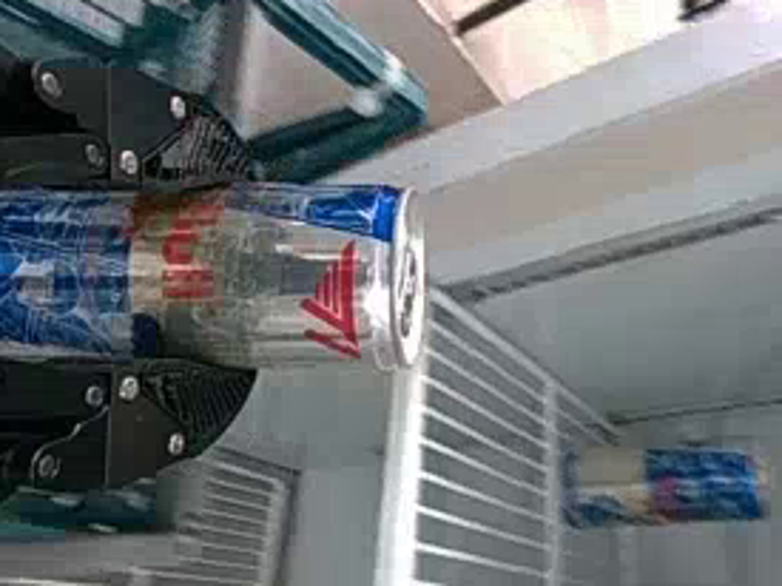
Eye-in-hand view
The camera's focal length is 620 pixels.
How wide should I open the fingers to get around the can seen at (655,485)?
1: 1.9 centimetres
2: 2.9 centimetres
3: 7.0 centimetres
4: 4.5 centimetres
4
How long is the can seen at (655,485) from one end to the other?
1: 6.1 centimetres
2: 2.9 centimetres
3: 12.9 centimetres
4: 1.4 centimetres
3
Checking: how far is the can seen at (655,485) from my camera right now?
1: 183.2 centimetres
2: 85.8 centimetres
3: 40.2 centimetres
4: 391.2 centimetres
3
